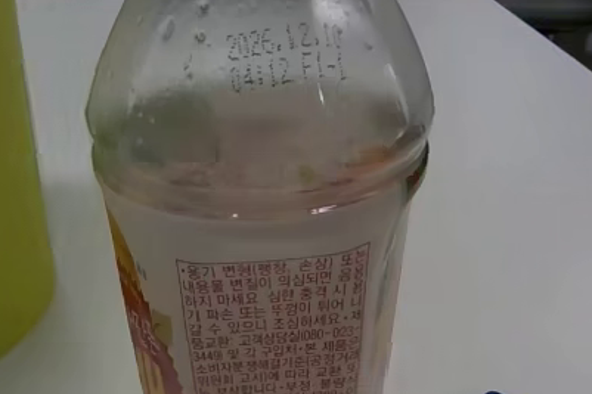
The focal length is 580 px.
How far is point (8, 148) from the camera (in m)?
0.234
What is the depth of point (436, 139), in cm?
42.7
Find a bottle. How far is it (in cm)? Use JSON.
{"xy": [260, 132], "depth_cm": 9.0}
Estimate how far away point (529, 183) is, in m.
0.372
